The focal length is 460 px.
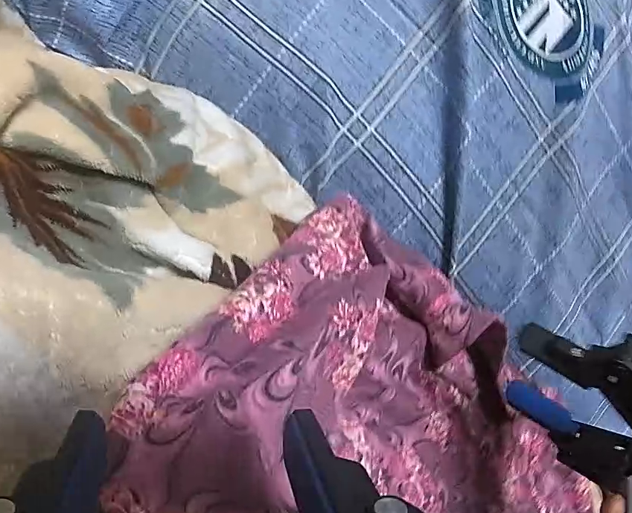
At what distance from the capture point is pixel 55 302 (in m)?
0.128

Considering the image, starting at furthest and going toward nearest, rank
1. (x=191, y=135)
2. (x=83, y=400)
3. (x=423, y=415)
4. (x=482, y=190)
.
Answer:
(x=482, y=190), (x=423, y=415), (x=191, y=135), (x=83, y=400)

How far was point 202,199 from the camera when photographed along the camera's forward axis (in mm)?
252

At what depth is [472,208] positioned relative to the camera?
0.359m

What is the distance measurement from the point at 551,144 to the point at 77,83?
360 millimetres

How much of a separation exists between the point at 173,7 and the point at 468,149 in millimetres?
238

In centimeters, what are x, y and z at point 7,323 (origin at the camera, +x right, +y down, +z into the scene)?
(-8.9, 1.9, 11.1)

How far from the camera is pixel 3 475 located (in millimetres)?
104

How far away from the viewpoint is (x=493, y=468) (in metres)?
0.354

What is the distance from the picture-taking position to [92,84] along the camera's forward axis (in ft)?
0.675

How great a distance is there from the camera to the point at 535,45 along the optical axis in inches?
12.70

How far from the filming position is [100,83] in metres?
0.211

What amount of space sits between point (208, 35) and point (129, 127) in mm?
108

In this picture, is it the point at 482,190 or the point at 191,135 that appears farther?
the point at 482,190

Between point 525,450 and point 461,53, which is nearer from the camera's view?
point 461,53

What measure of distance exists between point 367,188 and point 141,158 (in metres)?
0.176

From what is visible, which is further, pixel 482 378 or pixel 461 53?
pixel 482 378

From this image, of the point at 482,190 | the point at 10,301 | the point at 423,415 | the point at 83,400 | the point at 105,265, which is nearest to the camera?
the point at 10,301

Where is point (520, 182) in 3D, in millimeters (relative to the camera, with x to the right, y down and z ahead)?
(176, -64, 359)

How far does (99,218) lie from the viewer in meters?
0.196

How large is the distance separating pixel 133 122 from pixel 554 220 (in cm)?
35.1

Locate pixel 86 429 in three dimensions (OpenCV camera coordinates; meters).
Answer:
(-0.050, 0.039, 0.088)

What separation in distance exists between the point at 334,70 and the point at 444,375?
23.5cm
